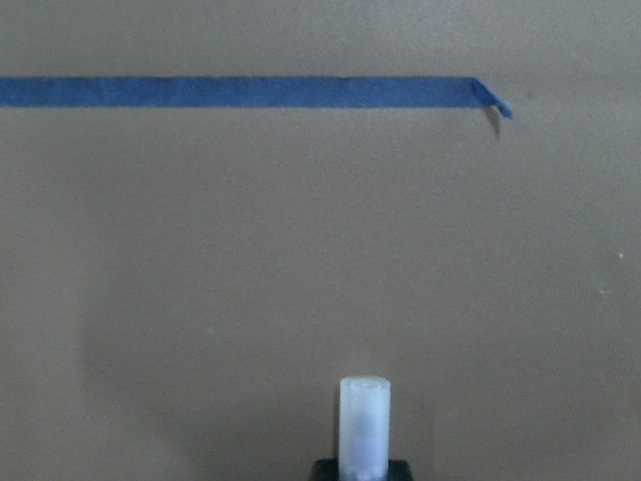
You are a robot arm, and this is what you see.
Relative to the camera, the spot at pixel x=89, y=399 sits at a depth of 0.16 meters.
Relative to the camera, the spot at pixel x=262, y=71 sits at a depth of 0.15 meters.
Relative to the camera, the spot at pixel x=168, y=117 sits at a depth of 0.16 meters.
Relative to the camera, the spot at pixel x=132, y=308 sits at a depth of 0.16 meters.
